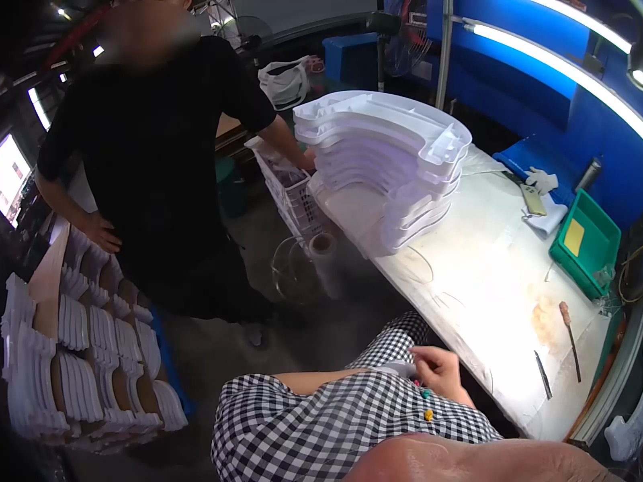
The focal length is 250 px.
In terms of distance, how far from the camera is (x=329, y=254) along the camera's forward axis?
102.4cm

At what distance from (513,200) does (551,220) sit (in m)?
0.163

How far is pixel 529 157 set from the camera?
2.539 ft

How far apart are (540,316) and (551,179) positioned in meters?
0.637

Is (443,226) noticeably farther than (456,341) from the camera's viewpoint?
Yes

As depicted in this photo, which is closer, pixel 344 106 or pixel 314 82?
pixel 344 106

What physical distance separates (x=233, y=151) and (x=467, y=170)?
1.613m

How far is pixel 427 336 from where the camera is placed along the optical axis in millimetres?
612

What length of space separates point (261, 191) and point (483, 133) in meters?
1.638

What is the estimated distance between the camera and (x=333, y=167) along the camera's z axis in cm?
71.3

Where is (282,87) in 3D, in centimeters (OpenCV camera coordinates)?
(-21.9, -78.8, 109.2)

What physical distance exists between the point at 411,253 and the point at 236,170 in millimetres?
1562

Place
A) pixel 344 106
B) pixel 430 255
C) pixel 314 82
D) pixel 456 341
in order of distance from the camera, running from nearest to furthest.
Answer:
pixel 456 341 < pixel 344 106 < pixel 430 255 < pixel 314 82

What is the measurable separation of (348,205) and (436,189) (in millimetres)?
373

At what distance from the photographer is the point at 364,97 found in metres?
0.602

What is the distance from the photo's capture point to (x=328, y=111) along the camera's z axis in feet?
1.662

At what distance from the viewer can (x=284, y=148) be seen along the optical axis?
69.4 centimetres

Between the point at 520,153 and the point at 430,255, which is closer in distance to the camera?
the point at 430,255

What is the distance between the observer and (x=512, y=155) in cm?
78.4

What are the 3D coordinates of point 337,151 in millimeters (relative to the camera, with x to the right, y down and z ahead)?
(41, -252, 670)

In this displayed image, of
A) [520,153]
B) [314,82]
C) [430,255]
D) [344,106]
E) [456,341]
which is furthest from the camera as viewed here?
[314,82]

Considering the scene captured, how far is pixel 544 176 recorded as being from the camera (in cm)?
68.0

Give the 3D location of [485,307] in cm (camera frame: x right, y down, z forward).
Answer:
(41.0, 16.8, 50.8)
